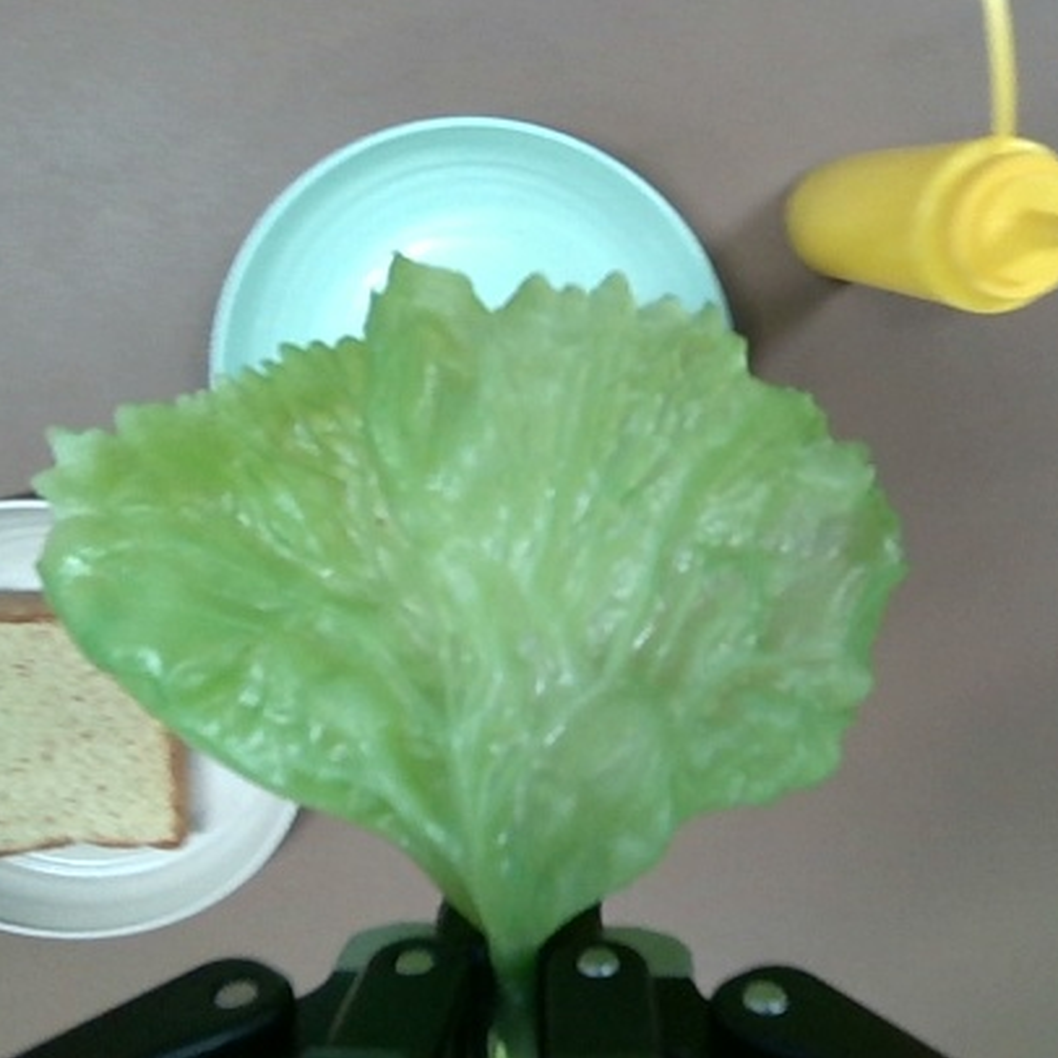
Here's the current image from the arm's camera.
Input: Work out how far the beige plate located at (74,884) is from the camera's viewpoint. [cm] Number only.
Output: 43.8
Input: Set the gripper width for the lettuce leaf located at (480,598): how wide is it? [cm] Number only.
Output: 8.7
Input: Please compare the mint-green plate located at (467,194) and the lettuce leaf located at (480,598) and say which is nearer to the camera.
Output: lettuce leaf
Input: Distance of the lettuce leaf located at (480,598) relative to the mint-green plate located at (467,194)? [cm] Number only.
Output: 29.4
